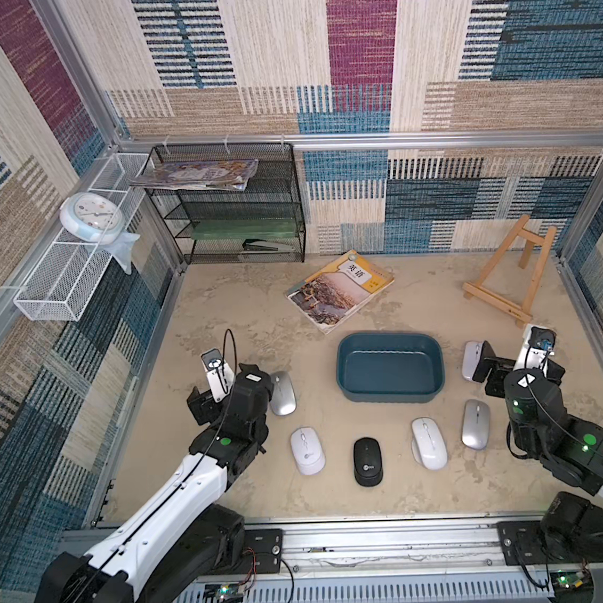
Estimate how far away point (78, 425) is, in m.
0.820
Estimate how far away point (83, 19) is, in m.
0.764
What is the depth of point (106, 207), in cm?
78.9
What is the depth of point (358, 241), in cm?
122.7
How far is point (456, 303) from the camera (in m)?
1.121
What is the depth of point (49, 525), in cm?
74.0
